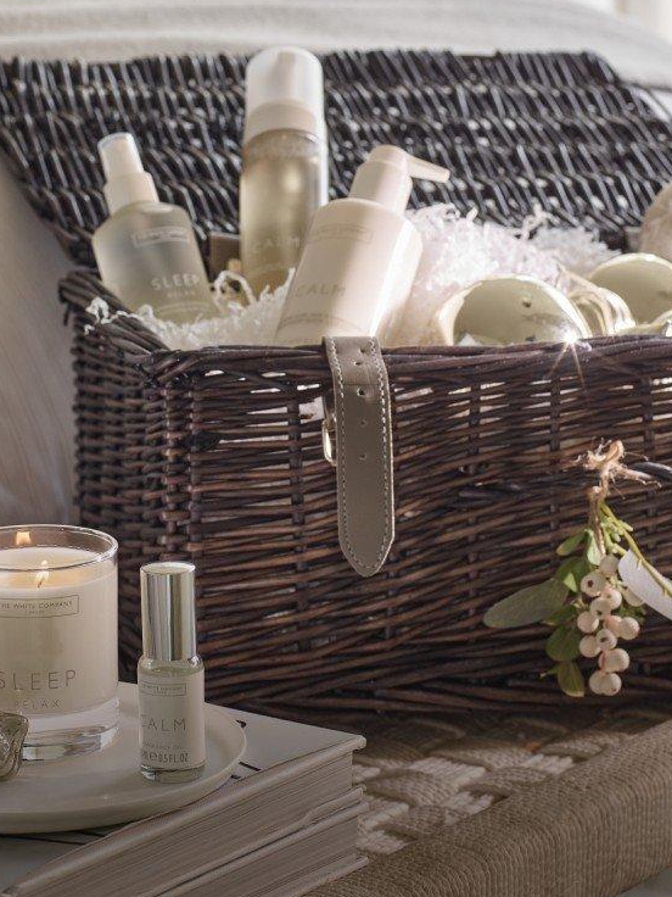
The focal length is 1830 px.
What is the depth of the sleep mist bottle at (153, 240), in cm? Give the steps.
Opposite edges: (111, 135), (167, 321)
Real size ≈ 11.0 cm
Apparent size = sqrt((167 - 111)^2 + (321 - 135)^2) = 194 px
Distance from the camera = focal length * real size / apparent size = 1830 * 11.0 / 194 = 103.8 cm
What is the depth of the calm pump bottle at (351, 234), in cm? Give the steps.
Opposite edges: (393, 146), (318, 344)
Real size ≈ 10.9 cm
Apparent size = sqrt((393 - 318)^2 + (344 - 146)^2) = 212 px
Distance from the camera = focal length * real size / apparent size = 1830 * 10.9 / 212 = 94.1 cm
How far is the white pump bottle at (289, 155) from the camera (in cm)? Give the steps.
Opposite edges: (282, 47), (282, 286)
Real size ≈ 14.0 cm
Apparent size = 286 - 47 = 239 px
Distance from the camera = focal length * real size / apparent size = 1830 * 14.0 / 239 = 107.2 cm
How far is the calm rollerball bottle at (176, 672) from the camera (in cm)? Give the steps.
Opposite edges: (166, 562), (175, 782)
Real size ≈ 8.3 cm
Apparent size = sqrt((175 - 166)^2 + (782 - 562)^2) = 220 px
Distance from the camera = focal length * real size / apparent size = 1830 * 8.3 / 220 = 69.0 cm
